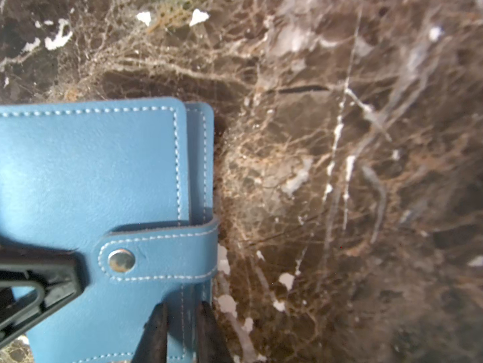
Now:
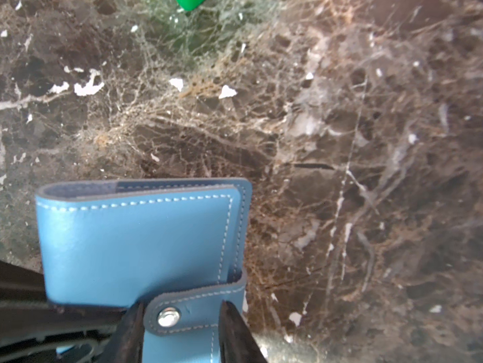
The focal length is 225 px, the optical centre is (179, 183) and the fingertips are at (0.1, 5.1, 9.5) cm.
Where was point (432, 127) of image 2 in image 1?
[463, 14]
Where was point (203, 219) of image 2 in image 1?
[146, 138]
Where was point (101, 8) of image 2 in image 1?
out of view
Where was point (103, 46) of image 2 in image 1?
out of view
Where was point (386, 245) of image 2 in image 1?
[403, 180]
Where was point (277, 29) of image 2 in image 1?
out of view
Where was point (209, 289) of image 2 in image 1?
[167, 231]
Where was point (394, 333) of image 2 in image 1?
[417, 296]
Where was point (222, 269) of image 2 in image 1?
[181, 206]
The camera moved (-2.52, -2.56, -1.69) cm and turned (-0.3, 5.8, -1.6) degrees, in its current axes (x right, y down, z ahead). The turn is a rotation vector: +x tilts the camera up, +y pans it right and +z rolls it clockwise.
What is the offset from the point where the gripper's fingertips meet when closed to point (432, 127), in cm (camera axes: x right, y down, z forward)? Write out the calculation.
Same point in image 1: (463, 14)
Lens distortion: small
Corrected for the turn = (463, 14) rotated by (0.3, -5.8, 1.6) degrees = (415, 38)
Parallax in y = 38 - 127 = -89 px
Pixels from centre = 38 - 183 = -145 px
Depth = (focal length * move down - pixels from centre * move ahead) / parallax = (225 * (-2.56) - (-145) * (-1.69)) / (-89) = (-576 - 245.05) / (-89) = -821.05 / (-89) = 9.2 cm
Right of the camera = (x - centre x) * depth / focal length = (432 - 179) * 9.2 / 225 = 10.3 cm
Down from the camera = (y - centre y) * depth / focal length = (127 - 183) * 9.2 / 225 = -2.3 cm
From the fingertips = (right, down, depth) - fingertips = (10.3, -2.3, 9.2) - (0.1, 5.1, 9.5) = (10.2, -7.4, -0.3) cm
Between the fingers? no
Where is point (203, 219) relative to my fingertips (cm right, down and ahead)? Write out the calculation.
Same point in image 1: (146, 138)
Lens distortion: small
Corrected for the turn = (146, 138) rotated by (0.3, -5.8, 1.6) degrees = (124, 135)
Parallax in y = 135 - 219 = -84 px
Pixels from centre = 135 - 183 = -48 px
Depth = (focal length * move down - pixels from centre * move ahead) / parallax = (225 * (-2.56) - (-48) * (-1.69)) / (-84) = (-576 - 81.12) / (-84) = -657.12 / (-84) = 7.8 cm
Right of the camera = (x - centre x) * depth / focal length = (203 - 179) * 7.8 / 225 = 0.8 cm
Down from the camera = (y - centre y) * depth / focal length = (219 - 183) * 7.8 / 225 = 1.2 cm
From the fingertips = (right, down, depth) - fingertips = (0.8, 1.2, 7.8) - (0.1, 5.1, 9.5) = (0.7, -3.9, -1.7) cm
Between the fingers? no
